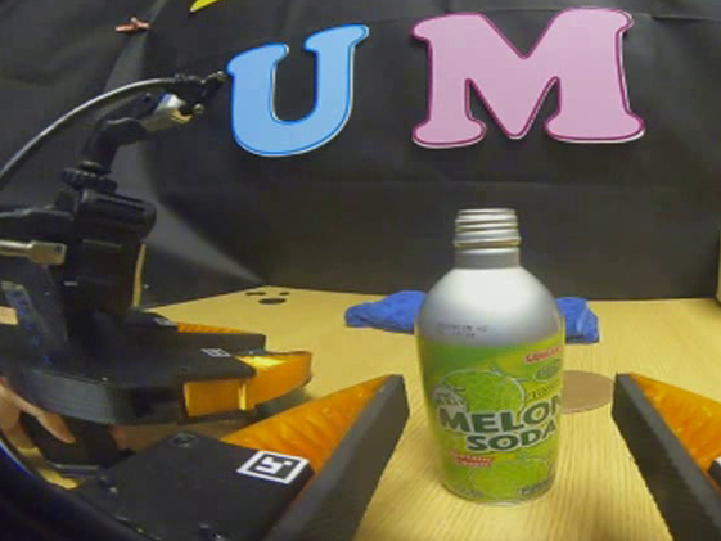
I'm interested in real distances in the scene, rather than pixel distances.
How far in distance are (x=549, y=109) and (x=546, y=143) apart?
0.198 ft

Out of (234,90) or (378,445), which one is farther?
(234,90)

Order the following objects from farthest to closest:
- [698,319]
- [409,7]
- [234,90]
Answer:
[234,90], [409,7], [698,319]

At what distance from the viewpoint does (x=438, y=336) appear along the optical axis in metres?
0.154

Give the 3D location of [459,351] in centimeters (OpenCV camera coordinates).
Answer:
(3.8, 3.6, 14.7)

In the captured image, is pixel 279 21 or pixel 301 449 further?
pixel 279 21

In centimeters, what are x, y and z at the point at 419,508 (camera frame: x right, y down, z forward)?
(1.6, 15.2, 17.8)

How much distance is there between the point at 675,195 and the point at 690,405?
533 mm

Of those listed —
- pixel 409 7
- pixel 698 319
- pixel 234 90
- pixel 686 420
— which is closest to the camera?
pixel 686 420

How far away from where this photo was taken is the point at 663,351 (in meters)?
0.317

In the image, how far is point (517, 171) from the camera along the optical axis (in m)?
0.534

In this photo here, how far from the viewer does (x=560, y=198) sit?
517mm

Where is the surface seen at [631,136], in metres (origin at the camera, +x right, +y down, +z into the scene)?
(0.380, -0.229, 0.434)

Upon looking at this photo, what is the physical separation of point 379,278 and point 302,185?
243 millimetres

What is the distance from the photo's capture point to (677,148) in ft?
1.325

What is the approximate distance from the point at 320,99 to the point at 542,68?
38.5 centimetres

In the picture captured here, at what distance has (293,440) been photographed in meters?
0.106

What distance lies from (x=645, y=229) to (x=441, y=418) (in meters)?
0.516

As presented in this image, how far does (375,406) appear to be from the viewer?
0.415 feet

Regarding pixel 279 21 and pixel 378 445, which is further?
pixel 279 21

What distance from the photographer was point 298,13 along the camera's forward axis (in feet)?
2.034

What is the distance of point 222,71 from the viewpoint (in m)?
0.669

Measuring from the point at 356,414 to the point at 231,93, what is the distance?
31.29 inches
